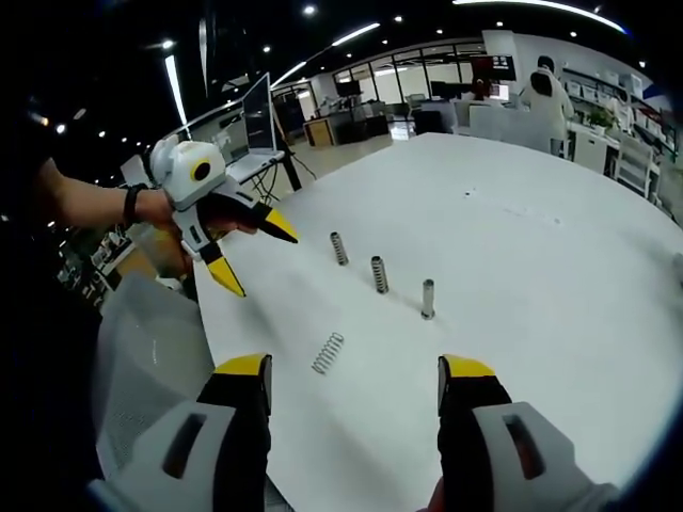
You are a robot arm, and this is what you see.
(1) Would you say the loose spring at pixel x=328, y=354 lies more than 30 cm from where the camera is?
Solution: No.
